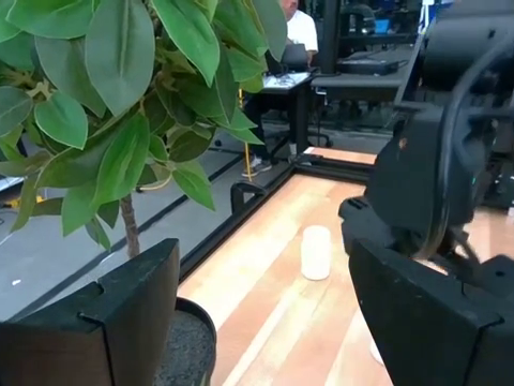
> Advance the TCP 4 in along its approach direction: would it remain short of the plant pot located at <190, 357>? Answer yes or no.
yes
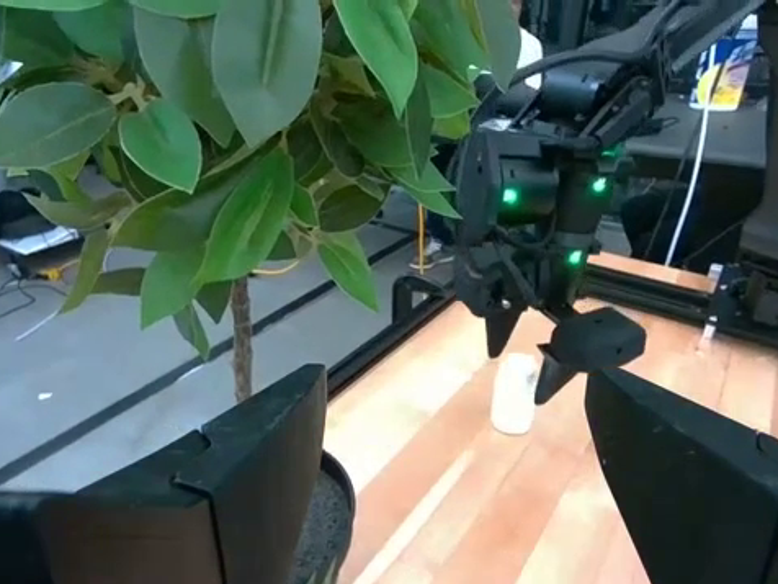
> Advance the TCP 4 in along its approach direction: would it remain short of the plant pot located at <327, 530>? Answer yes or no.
yes
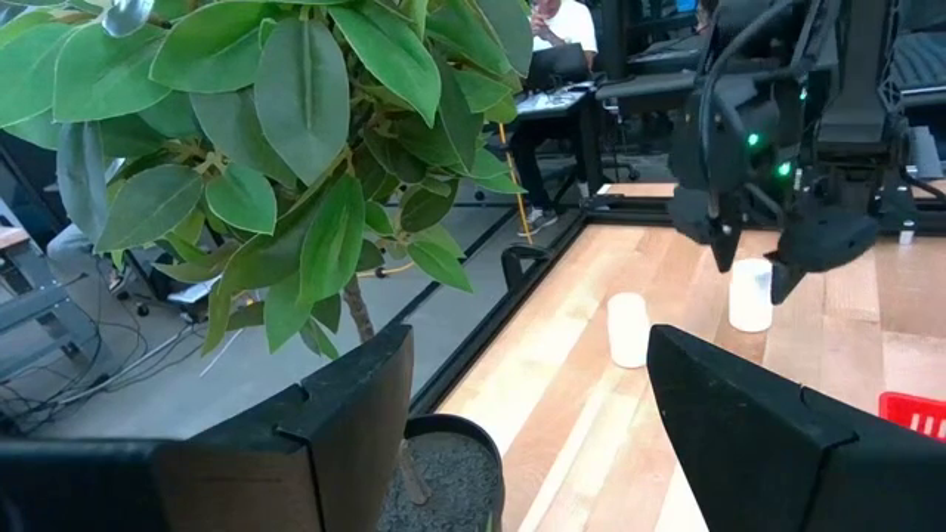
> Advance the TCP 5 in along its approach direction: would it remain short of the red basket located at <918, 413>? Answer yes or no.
yes
